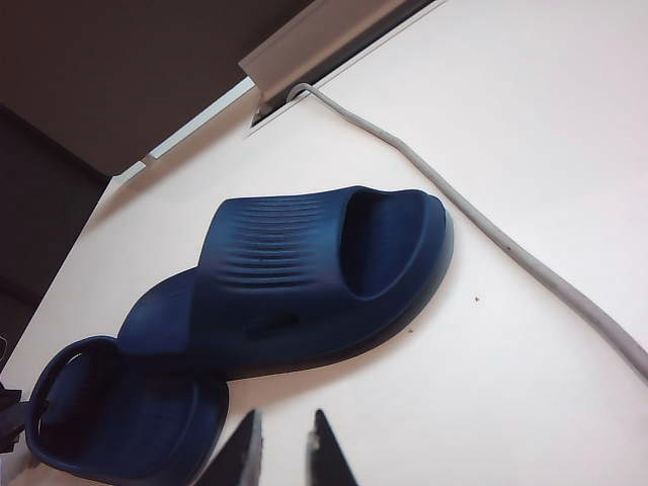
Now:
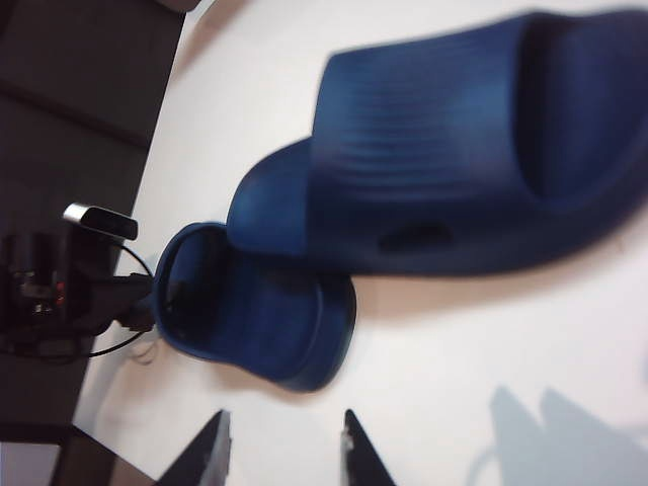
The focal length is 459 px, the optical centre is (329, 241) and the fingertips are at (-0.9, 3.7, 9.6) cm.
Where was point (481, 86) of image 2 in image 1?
[322, 223]
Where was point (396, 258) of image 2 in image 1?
[260, 346]
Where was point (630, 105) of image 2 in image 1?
[410, 241]
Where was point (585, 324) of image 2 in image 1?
[390, 388]
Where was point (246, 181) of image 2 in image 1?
[141, 300]
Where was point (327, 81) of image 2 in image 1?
[219, 215]
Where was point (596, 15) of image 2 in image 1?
[394, 191]
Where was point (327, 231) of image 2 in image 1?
[207, 325]
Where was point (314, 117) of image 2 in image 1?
[203, 246]
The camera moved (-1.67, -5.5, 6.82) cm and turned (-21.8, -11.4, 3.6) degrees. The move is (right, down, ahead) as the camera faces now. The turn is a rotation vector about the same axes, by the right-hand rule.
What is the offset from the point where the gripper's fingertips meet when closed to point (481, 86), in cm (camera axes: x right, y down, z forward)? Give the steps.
Same point in image 1: (322, 223)
Lens distortion: small
Without the rotation = (322, 223) rotated by (21.8, 11.4, -3.6) degrees = (412, 31)
Parallax in x = 412 - 481 = -69 px
Pixels from centre = 412 - 329 = 83 px
Depth = (focal length * move right - pixels from centre * move ahead) / parallax = (459 * (-1.67) - 83 * 6.82) / (-69) = (-766.53 - 566.06) / (-69) = -1332.59 / (-69) = 19.3 cm
Right of the camera = (x - centre x) * depth / focal length = (481 - 329) * 19.3 / 459 = 6.4 cm
Down from the camera = (y - centre y) * depth / focal length = (86 - 241) * 19.3 / 459 = -6.5 cm
Offset = (right, down, depth) - fingertips = (6.4, -6.5, 19.3) - (-0.9, 3.7, 9.6) = (7.3, -10.2, 9.7) cm
Between the fingers? no
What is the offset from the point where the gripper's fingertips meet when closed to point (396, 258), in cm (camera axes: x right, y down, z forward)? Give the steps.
Same point in image 1: (260, 346)
Lens distortion: small
Without the rotation = (260, 346) rotated by (21.8, 11.4, -3.6) degrees = (354, 170)
Parallax in y = 170 - 258 = -88 px
Pixels from centre = 170 - 241 = -71 px
Depth = (focal length * move down - pixels from centre * move ahead) / parallax = (459 * (-5.5) - (-71) * 6.82) / (-88) = (-2524.5 - (-484.22)) / (-88) = -2040.28 / (-88) = 23.2 cm
Right of the camera = (x - centre x) * depth / focal length = (396 - 329) * 23.2 / 459 = 3.4 cm
Down from the camera = (y - centre y) * depth / focal length = (258 - 241) * 23.2 / 459 = 0.9 cm
Offset = (right, down, depth) - fingertips = (3.4, 0.9, 23.2) - (-0.9, 3.7, 9.6) = (4.3, -2.8, 13.6) cm
Between the fingers? no
